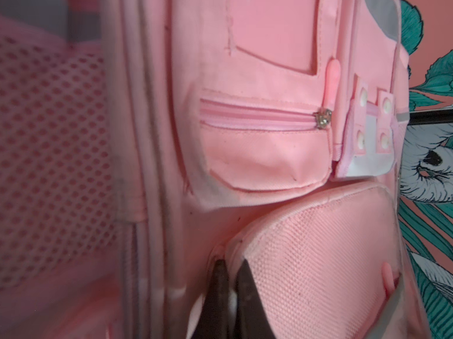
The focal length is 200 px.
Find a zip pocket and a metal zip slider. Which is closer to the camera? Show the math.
Zip pocket: at (224, 115), depth: about 8.1 cm
Metal zip slider: at (322, 115), depth: about 12.4 cm
Comparison: 8.1 < 12.4
Closer: zip pocket
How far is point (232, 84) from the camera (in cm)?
8.0
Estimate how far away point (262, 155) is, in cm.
9.9
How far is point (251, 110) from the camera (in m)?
0.088
